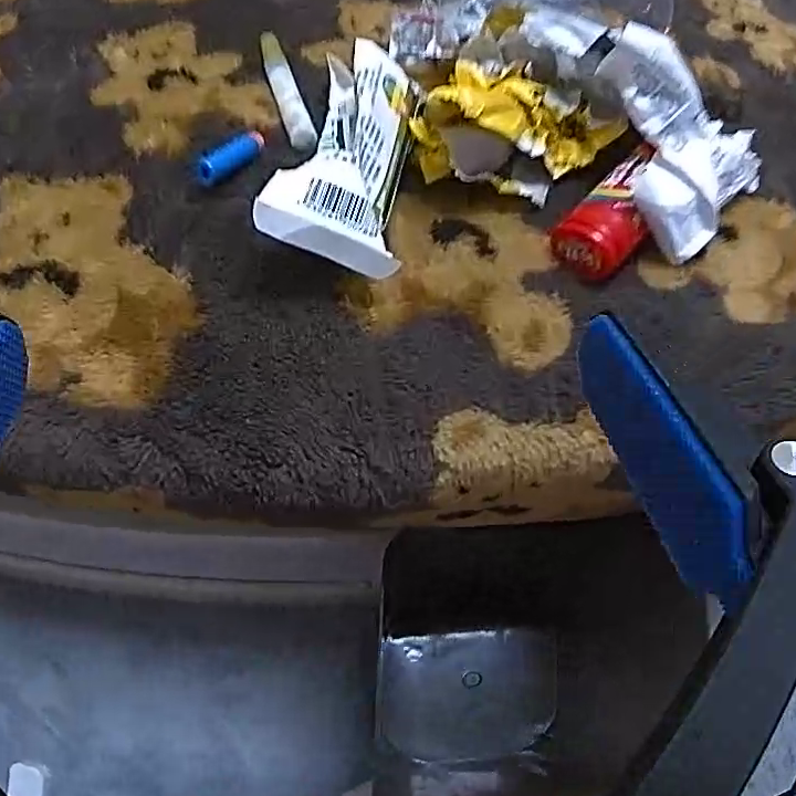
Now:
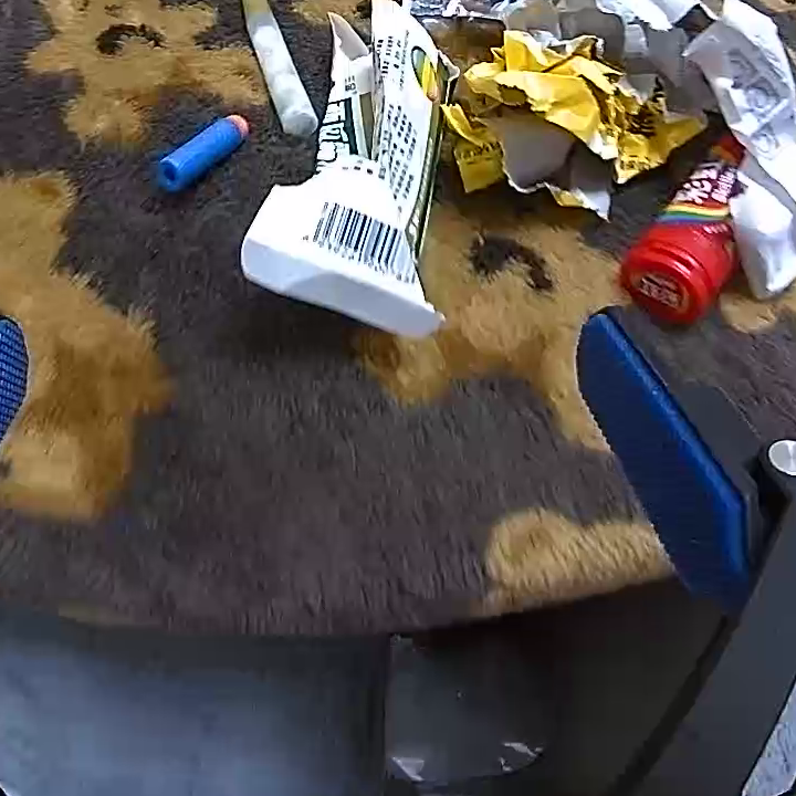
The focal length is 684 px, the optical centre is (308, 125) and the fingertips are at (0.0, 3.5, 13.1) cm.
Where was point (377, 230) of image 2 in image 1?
[349, 198]
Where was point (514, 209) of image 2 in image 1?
[467, 198]
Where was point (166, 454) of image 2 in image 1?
[197, 365]
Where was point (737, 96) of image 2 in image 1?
[643, 102]
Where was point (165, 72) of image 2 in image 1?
[200, 102]
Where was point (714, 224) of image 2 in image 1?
[622, 201]
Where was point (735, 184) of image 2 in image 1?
[643, 170]
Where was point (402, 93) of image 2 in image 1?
[373, 108]
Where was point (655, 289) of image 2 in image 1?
[574, 252]
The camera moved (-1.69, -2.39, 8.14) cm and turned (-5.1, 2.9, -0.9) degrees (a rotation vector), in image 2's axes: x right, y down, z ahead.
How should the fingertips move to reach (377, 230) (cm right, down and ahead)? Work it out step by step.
Match in image 1: (349, 198)
Lens distortion: small
Corrected for the turn = (349, 198) rotated by (5.1, -2.9, 0.9) degrees = (314, 137)
Shift in y = 137 − 230 = -93 px
Pixels from centre = 137 − 125 = 12 px
Depth = (focal length × move down − pixels from centre × move ahead) ÷ shift = (684 × (-2.39) − 12 × 8.14) ÷ (-93) = (-1634.76 − 97.68) ÷ (-93) = -1732.44 ÷ (-93) = 18.6 cm
Right of the camera = (x − centre x) × depth ÷ focal length = (377 − 308) × 18.6 ÷ 684 = 1.9 cm
Down from the camera = (y − centre y) × depth ÷ focal length = (230 − 125) × 18.6 ÷ 684 = 2.9 cm
From the fingertips = (right, down, depth) − fingertips = (1.9, 2.9, 18.6) − (0.0, 3.5, 13.1) = (1.9, -0.6, 5.5) cm
Would the fingertips close on that exact spot? no
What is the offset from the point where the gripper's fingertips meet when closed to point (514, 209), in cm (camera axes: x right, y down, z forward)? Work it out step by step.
Match in image 1: (467, 198)
Lens distortion: small
Corrected for the turn = (467, 198) rotated by (5.1, -2.9, 0.9) degrees = (429, 139)
Shift in x = 429 − 514 = -85 px
Pixels from centre = 429 − 308 = 121 px
Depth = (focal length × move right − pixels from centre × move ahead) ÷ shift = (684 × (-1.69) − 121 × 8.14) ÷ (-85) = (-1155.96 − 984.94) ÷ (-85) = -2140.9 ÷ (-85) = 25.2 cm
Right of the camera ≈ 7.9 cm
Down from the camera ≈ 3.2 cm
From the fingertips = (right, down, depth) − fingertips = (7.9, 3.2, 25.2) − (0.0, 3.5, 13.1) = (7.9, -0.3, 12.1) cm
Would the fingertips close on that exact spot? no
